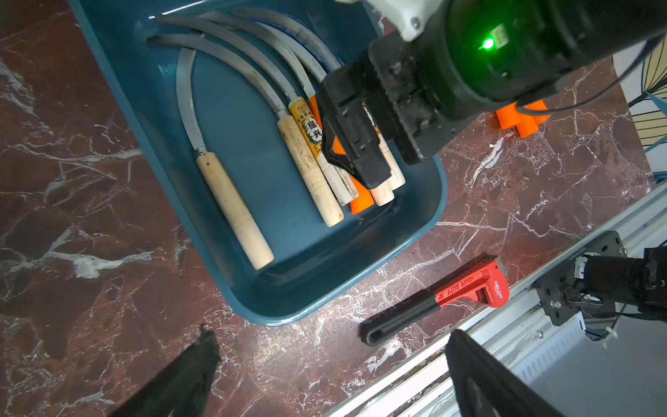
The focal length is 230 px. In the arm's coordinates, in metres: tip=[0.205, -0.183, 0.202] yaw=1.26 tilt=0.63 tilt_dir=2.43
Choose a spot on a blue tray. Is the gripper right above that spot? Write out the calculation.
Blue tray: at (288, 314)
Where the gripper would land: (289, 272)
Gap right in the image ~ -0.006 m
Gap up in the image ~ -0.025 m
Image right, in the arm's axes = (cos(yaw), sin(yaw)) = (cos(1.26), sin(1.26)) = (0.306, 0.952)
Image up, in the arm's axes = (-sin(yaw), cos(yaw)) = (-0.952, 0.306)
Move = gap right * image right + gap up * image up = -0.006 * (0.306, 0.952) + (-0.025) * (-0.952, 0.306) = (0.022, -0.013) m
New position = tip + move = (0.205, -0.183) + (0.022, -0.013) = (0.227, -0.196) m
Length of the move = sqrt(0.022**2 + (-0.013)**2) = 0.026 m
Lined up (within 0.02 m)? 0.026 >= 0.02, so no
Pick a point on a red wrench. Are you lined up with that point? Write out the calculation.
Red wrench: at (469, 288)
Where the gripper would land: (289, 272)
Gap right in the image ~ 0.240 m
Gap up in the image ~ -0.029 m
Image right, in the arm's axes = (cos(yaw), sin(yaw)) = (cos(1.26), sin(1.26)) = (0.306, 0.952)
Image up, in the arm's axes = (-sin(yaw), cos(yaw)) = (-0.952, 0.306)
Move = gap right * image right + gap up * image up = 0.240 * (0.306, 0.952) + (-0.029) * (-0.952, 0.306) = (0.101, 0.220) m
New position = tip + move = (0.205, -0.183) + (0.101, 0.220) = (0.306, 0.037) m
Length of the move = sqrt(0.101**2 + 0.220**2) = 0.242 m
Lined up (within 0.02 m)? 0.242 >= 0.02, so no
